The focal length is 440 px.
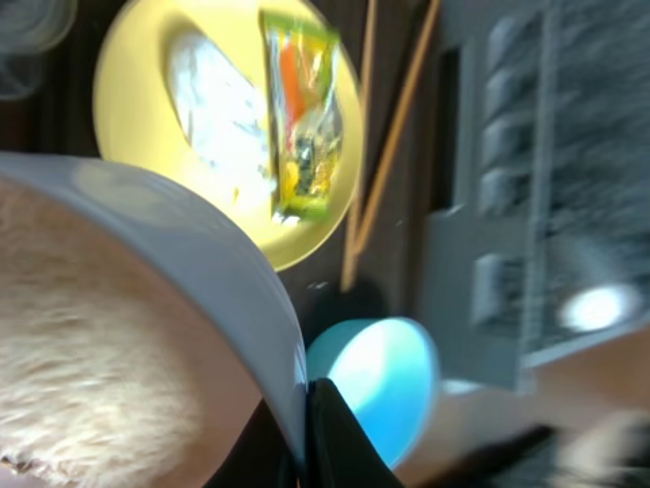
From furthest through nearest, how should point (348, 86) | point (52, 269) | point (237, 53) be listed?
point (348, 86) > point (237, 53) > point (52, 269)

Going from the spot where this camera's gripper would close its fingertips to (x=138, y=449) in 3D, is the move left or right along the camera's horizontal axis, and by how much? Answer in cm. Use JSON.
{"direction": "left", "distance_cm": 4.7}

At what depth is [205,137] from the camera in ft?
0.881

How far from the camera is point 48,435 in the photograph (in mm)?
116

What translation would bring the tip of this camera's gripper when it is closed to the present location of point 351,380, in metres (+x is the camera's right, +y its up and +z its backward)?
(0.028, -0.078, -0.270)

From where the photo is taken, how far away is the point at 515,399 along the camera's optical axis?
0.555 meters

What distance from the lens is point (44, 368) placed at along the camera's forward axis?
0.385ft

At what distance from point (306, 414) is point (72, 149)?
0.211 metres

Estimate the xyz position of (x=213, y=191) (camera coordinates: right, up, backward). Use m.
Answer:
(-0.071, 0.033, -0.275)

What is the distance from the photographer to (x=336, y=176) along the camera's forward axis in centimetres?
32.6

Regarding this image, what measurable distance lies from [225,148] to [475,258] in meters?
0.225

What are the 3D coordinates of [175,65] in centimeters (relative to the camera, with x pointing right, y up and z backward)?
(-8.8, 10.5, -25.2)

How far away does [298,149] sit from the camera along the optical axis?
0.306 meters

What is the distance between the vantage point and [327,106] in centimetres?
31.3

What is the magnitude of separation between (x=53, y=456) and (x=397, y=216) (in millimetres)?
311

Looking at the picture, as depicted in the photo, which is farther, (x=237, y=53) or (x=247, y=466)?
(x=237, y=53)

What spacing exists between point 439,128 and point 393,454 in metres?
0.276

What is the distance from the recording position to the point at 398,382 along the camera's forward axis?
37.0 centimetres

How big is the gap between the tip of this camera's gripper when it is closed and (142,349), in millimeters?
54

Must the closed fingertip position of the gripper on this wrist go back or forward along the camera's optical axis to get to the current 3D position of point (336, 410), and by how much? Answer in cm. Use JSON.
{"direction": "back", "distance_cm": 1.8}

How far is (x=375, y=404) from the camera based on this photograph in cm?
37.3

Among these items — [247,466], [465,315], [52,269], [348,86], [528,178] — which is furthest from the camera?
[465,315]

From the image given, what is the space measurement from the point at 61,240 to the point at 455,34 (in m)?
0.374

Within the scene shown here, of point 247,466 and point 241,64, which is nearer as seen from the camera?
point 247,466

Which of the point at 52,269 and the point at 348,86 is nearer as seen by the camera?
the point at 52,269

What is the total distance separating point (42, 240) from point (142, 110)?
0.159 meters

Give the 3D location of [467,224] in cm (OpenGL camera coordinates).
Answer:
(12.0, 1.7, -38.0)
